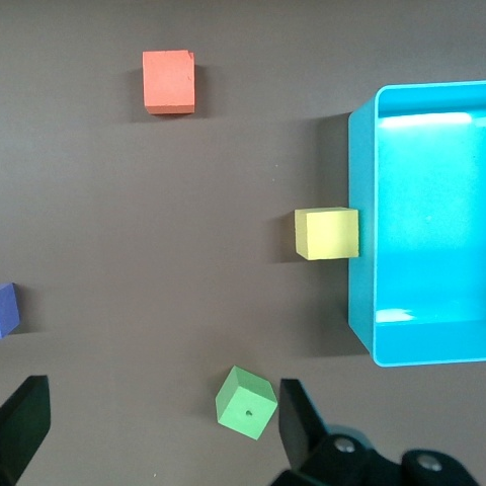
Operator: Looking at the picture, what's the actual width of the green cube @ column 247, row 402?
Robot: Just about 8.3cm.
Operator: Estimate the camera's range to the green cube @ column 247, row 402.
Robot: Roughly 51.7cm from the viewpoint.
